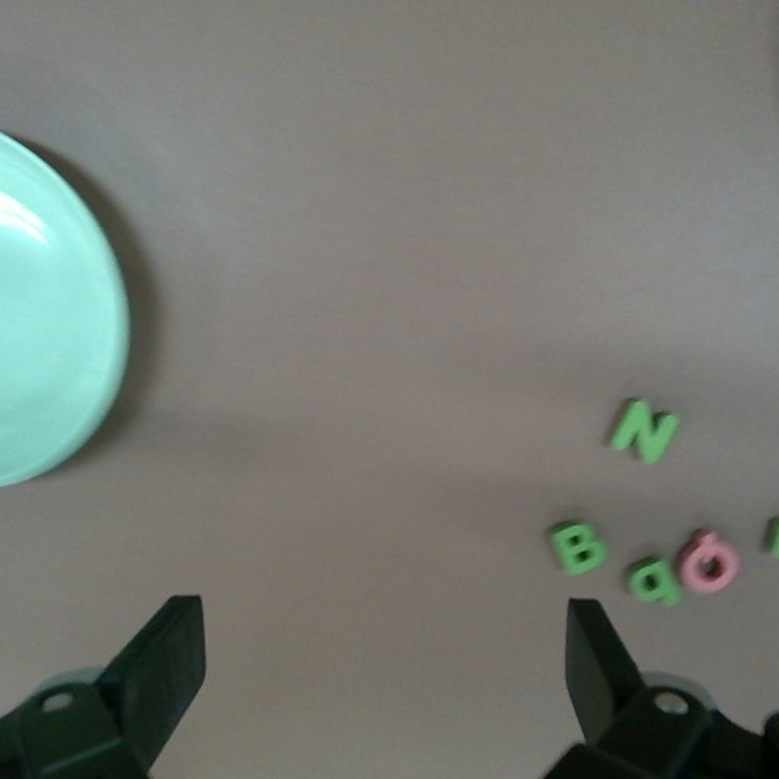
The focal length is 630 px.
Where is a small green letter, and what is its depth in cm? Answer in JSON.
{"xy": [578, 550], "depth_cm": 38.3}
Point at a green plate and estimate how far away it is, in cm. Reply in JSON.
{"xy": [13, 299], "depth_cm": 35.0}
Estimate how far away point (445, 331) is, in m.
0.361
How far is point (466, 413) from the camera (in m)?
0.371
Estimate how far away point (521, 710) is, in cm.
41.2
